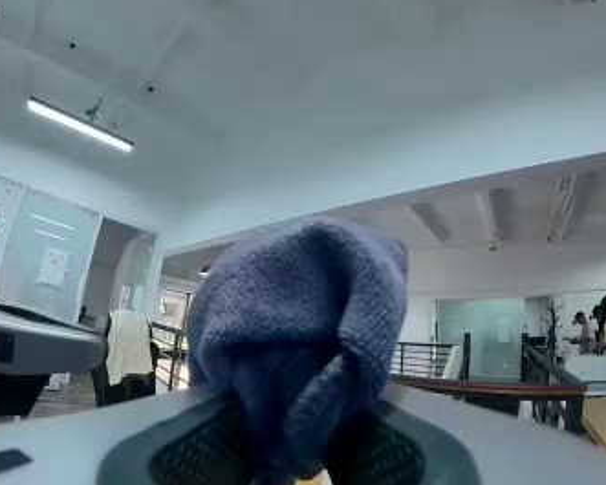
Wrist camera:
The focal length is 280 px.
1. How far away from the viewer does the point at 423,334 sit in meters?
It's roughly 6.37m from the lens.
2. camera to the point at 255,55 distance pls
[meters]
About 2.48m from the camera.
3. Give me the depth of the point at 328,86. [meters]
Somewhere near 2.60m.
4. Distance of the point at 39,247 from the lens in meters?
Approximately 2.64m.
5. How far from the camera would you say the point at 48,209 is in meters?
The camera is 2.76m from the point at 48,209.
